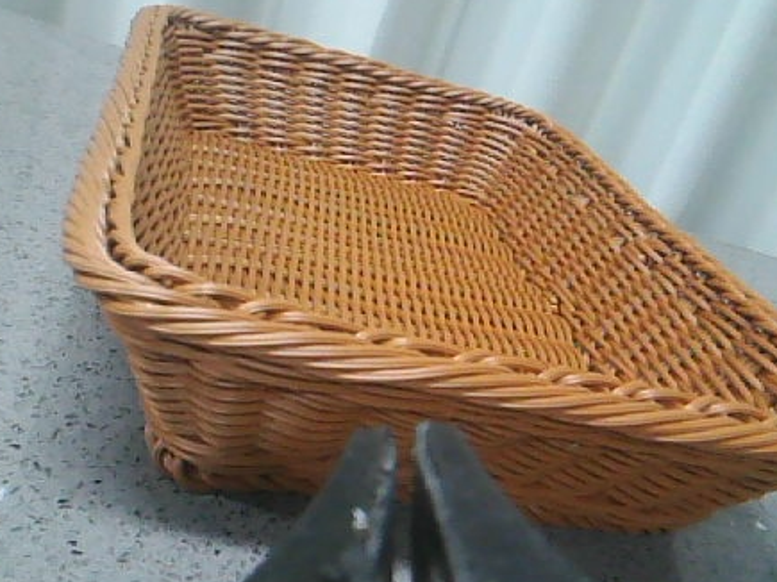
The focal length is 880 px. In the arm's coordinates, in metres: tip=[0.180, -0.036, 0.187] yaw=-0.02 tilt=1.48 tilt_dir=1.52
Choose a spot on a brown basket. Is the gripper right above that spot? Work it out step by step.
Brown basket: pixel (324, 241)
Going straight down, the gripper lands: below the picture
Offset right in the picture: about -0.003 m
Offset up in the picture: about 0.256 m
Picture right, in the arm's axes = (cos(yaw), sin(yaw)) = (cos(-0.02), sin(-0.02)) = (1.000, -0.020)
Picture up, in the arm's axes = (-sin(yaw), cos(yaw)) = (0.020, 1.000)
Move = offset right * picture right + offset up * picture up = -0.003 * (1.000, -0.020) + 0.256 * (0.020, 1.000) = (0.002, 0.256) m
New position = tip + move = (0.180, -0.036) + (0.002, 0.256) = (0.182, 0.220) m
Length of the move = sqrt(0.002^2 + 0.256^2) = 0.256 m
Lined up (within 0.02 m)? 0.256 >= 0.02, so no
